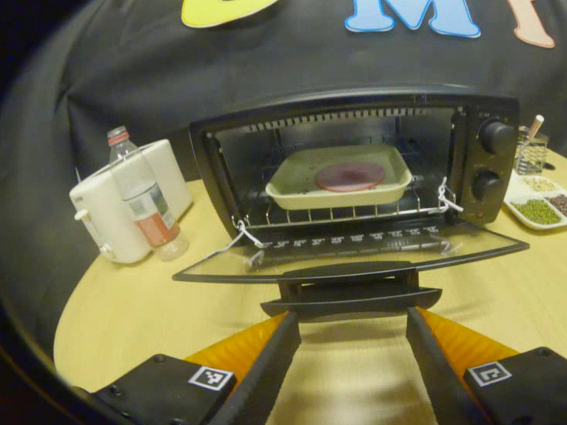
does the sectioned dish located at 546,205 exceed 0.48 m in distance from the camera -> no
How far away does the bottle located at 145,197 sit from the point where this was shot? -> 0.322 m or so.
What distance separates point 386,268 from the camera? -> 0.144 m or so.
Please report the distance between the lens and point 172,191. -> That's 0.472 m.
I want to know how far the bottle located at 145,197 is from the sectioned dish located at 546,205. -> ~0.613 m
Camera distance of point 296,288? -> The depth is 0.164 m.
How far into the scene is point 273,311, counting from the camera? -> Point 273,311 sits about 0.149 m away.
